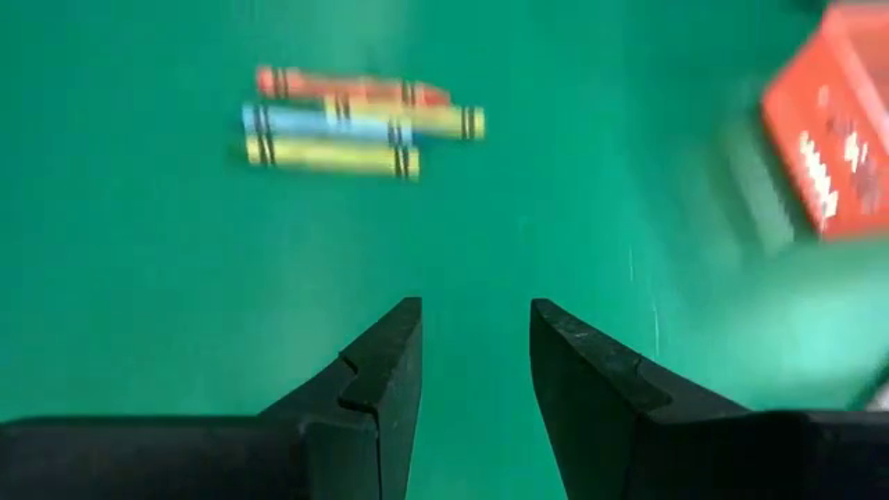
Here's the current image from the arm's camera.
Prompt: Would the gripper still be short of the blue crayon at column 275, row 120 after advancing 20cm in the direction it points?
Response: No.

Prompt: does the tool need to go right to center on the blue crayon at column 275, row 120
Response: No.

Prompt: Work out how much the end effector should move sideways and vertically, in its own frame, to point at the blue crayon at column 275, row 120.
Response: 8.7cm to the left / 3.8cm up.

